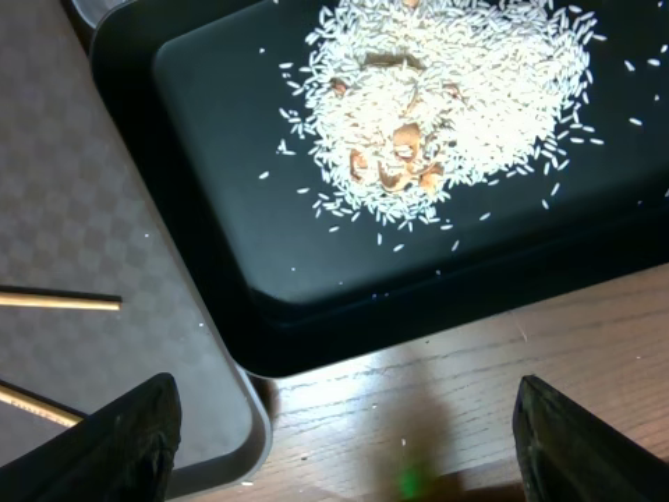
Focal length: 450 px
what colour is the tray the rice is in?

The tray with the rice is black.

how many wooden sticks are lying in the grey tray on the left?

There are two wooden sticks.

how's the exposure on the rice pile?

Bright, partly overexposed

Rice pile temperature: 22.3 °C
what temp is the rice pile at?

The rice pile is at 22.3 °C.

Could you check if the surface at (445, 419) is closer to the camera than 5 inches? Return a boolean.

false

